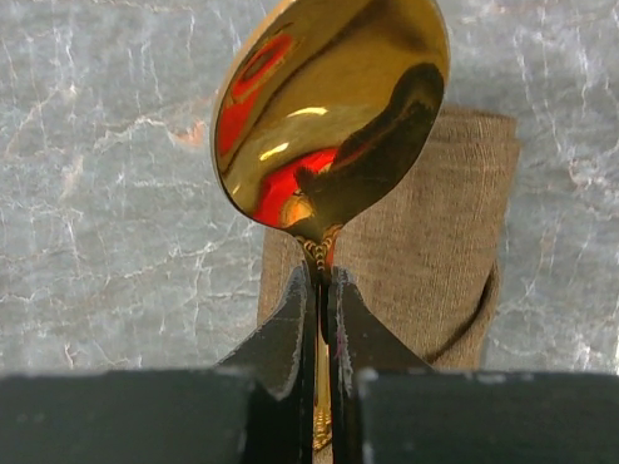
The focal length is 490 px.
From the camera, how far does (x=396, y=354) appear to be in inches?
3.35

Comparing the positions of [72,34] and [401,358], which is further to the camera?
[72,34]

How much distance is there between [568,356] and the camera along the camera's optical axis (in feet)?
0.591

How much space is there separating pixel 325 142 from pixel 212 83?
136 millimetres

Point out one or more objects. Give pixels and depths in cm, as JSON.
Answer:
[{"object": "gold spoon", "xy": [333, 97], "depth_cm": 11.1}]

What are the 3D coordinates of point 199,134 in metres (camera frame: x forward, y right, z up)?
(0.236, -0.053, 0.047)

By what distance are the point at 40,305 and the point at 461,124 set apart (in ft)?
0.795

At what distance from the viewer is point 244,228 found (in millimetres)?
229

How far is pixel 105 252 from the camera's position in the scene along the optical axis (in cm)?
25.9

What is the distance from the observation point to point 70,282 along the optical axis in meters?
0.269

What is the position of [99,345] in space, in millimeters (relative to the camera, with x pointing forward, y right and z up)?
(263, -109, -59)

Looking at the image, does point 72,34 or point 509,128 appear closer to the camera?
point 509,128

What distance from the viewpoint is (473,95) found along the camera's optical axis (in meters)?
0.189

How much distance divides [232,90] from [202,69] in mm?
142

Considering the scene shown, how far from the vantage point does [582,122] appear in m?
0.175

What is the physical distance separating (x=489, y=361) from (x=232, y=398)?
0.179m

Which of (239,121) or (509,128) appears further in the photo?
(509,128)

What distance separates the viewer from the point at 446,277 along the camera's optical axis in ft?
0.573
